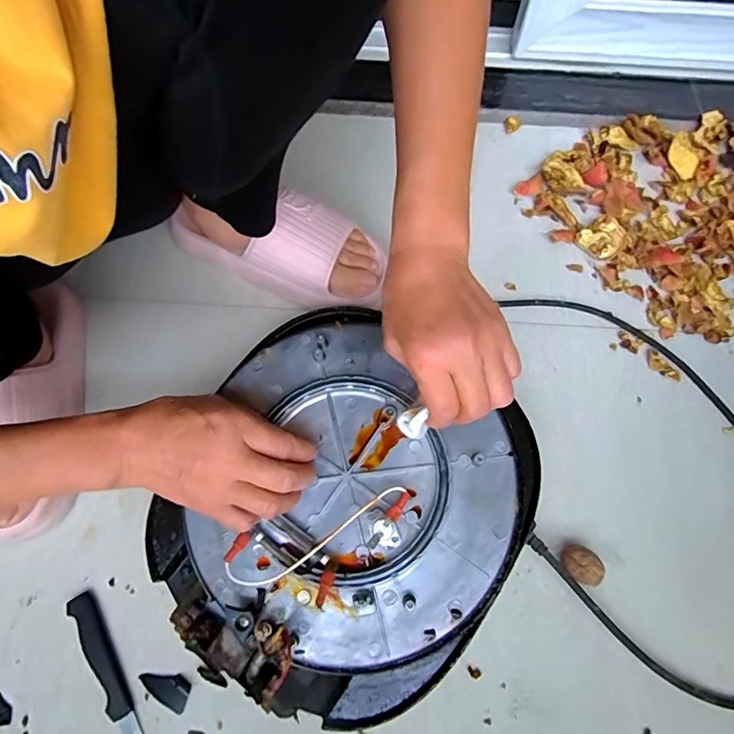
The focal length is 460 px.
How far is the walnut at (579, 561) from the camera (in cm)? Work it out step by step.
Edge pixels: (560, 549), (603, 578)
Physical size ~ 4.5 cm
Apparent size = sqrt((603 - 560)**2 + (578 - 549)**2) = 52 px
Distance from the camera = focal length * physical size / apparent size = 460 * 4.5 / 52 = 39.8 cm
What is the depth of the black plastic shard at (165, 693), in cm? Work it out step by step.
Edge pixels: (139, 675), (186, 705)
Physical size ~ 4.5 cm
Apparent size = sqrt((186 - 139)**2 + (705 - 675)**2) = 56 px
Distance from the camera = focal length * physical size / apparent size = 460 * 4.5 / 56 = 37.0 cm
